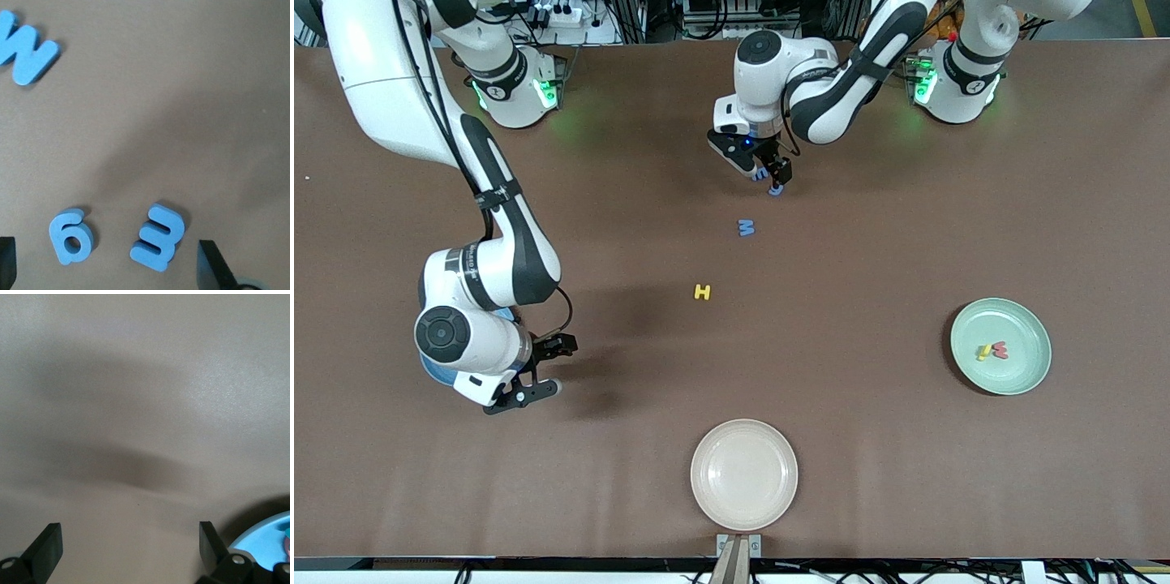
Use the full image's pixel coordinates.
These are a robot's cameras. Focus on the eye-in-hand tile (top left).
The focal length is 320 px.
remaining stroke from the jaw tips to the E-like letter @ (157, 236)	24 mm.
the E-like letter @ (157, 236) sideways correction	28 mm to the right.
